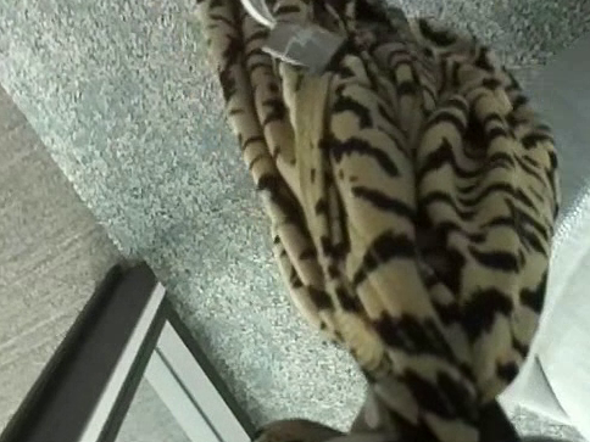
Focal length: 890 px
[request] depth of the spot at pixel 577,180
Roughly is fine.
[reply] Roughly 21 in from the viewpoint.
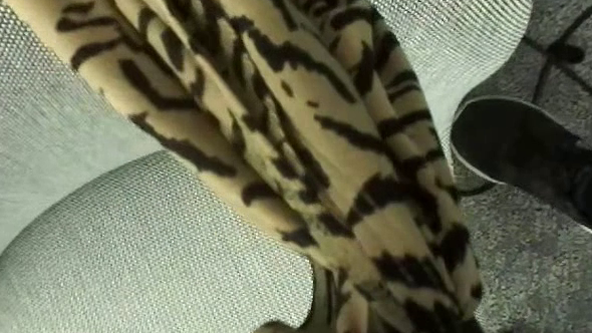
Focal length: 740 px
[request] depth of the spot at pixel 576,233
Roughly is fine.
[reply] Roughly 48 in from the viewpoint.
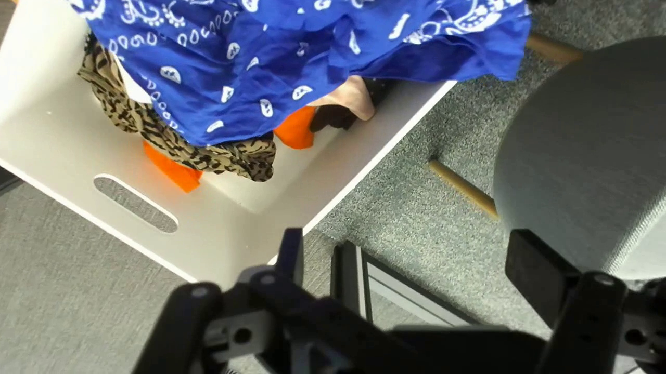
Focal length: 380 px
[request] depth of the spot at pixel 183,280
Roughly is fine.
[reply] Roughly 58 in from the viewpoint.
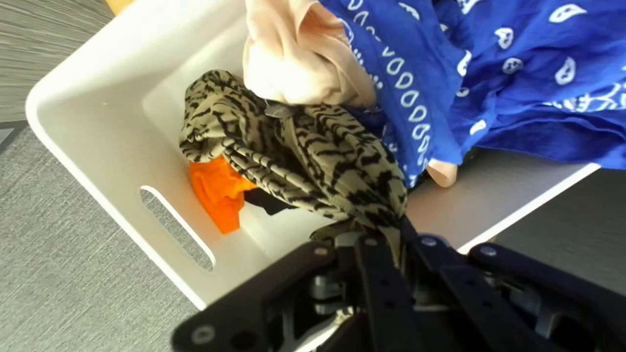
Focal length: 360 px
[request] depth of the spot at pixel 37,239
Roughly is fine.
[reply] Roughly 45 in from the viewpoint.
